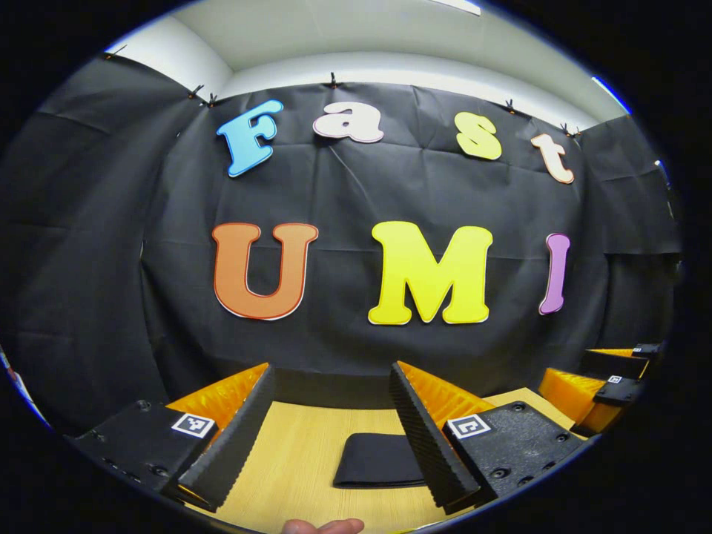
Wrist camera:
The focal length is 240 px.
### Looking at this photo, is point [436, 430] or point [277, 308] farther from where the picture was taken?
Point [277, 308]

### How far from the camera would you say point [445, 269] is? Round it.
0.56 m

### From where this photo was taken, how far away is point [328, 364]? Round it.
0.54 m

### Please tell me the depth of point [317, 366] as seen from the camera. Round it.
0.54 m

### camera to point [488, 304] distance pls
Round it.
0.56 m

